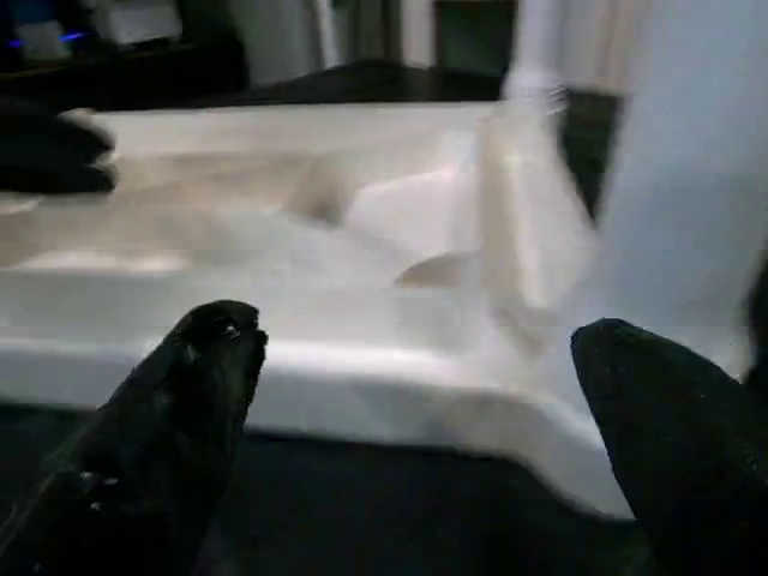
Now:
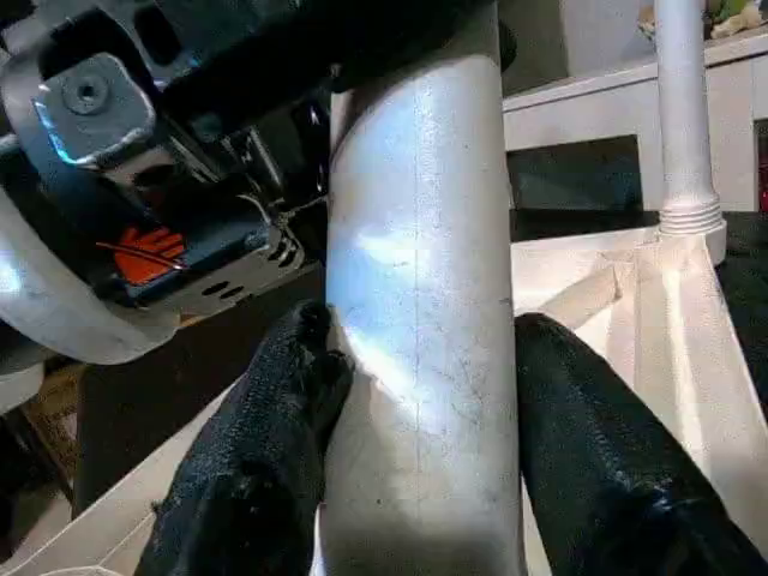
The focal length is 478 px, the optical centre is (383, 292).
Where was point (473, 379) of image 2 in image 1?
out of view
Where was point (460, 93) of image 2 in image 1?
out of view
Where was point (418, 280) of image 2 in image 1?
out of view
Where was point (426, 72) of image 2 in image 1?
out of view
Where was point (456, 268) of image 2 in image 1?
out of view
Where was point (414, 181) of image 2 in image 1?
out of view
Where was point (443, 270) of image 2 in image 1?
out of view
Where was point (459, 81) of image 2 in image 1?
out of view
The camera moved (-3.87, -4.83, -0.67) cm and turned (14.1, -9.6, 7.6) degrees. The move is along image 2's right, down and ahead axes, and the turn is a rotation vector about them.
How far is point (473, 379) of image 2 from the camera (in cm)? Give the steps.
Match in image 1: out of view, so can't triangulate
Depth ≈ 8.7 cm
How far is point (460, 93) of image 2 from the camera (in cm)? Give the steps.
Match in image 1: out of view, so can't triangulate
Depth ≈ 9.8 cm
